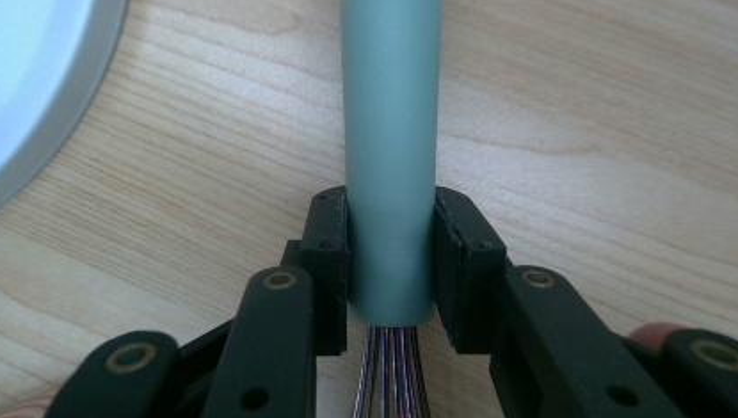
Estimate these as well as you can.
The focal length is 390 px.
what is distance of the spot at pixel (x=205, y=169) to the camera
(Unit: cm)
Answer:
It's about 11.9 centimeters away.
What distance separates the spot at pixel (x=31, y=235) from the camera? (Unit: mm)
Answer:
The depth is 120 millimeters.
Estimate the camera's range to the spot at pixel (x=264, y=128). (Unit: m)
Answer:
It's roughly 0.118 meters from the lens.
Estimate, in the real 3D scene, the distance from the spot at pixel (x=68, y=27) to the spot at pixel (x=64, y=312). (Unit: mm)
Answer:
Around 85 millimeters, point to point.
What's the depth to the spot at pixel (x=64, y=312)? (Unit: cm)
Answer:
12.0 centimeters.
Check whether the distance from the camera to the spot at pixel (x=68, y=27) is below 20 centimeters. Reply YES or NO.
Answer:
YES
